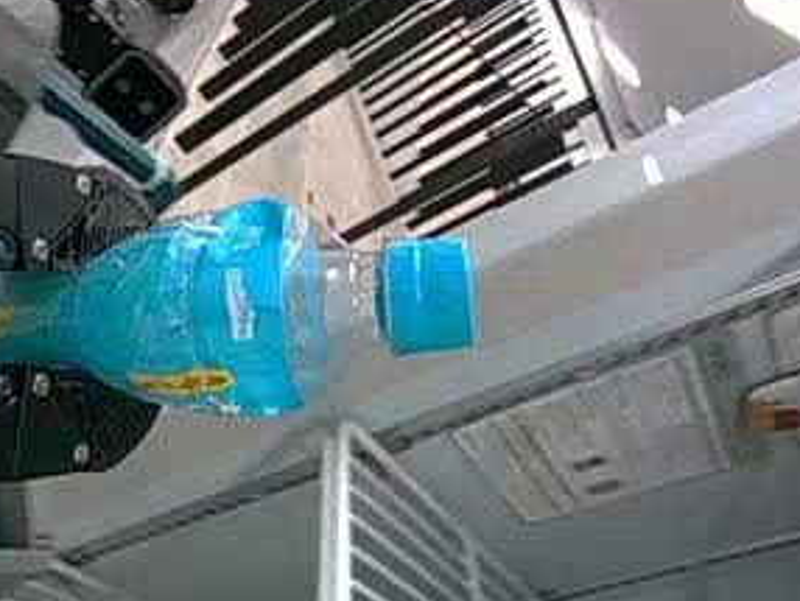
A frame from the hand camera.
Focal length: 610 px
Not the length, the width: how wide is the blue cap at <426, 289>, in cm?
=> 1.7 centimetres.
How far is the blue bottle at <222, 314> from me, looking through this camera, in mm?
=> 109 millimetres.
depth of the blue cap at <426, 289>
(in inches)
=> 4.4 inches.
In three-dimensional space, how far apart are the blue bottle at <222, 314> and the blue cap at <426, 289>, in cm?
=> 3.7 centimetres.
